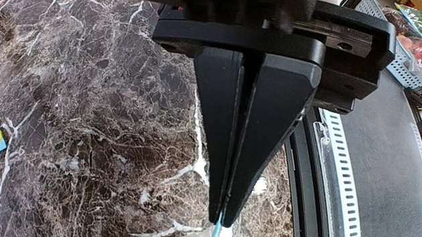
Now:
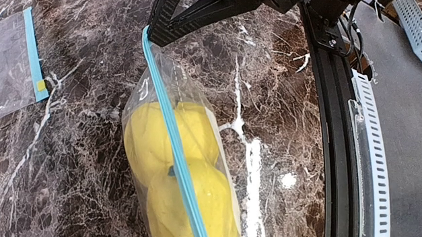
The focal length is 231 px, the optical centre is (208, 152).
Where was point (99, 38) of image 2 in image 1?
[53, 76]
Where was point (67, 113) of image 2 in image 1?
[27, 165]
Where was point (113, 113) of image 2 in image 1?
[72, 163]
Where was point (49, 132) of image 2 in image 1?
[11, 187]
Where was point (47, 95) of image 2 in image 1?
[5, 145]
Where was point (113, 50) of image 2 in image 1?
[67, 91]
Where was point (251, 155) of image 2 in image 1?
hidden
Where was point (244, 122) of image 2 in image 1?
[206, 162]
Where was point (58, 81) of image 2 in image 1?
[15, 128]
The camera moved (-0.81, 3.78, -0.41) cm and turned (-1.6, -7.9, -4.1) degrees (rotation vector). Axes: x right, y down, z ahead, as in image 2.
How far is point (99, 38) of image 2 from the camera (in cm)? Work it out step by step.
In image 1: (53, 76)
Lens distortion: too large to triangulate
Depth by eye ≈ 25.7 cm
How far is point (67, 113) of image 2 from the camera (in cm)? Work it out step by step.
In image 1: (27, 165)
Lens distortion: too large to triangulate
Depth by eye ≈ 21.9 cm
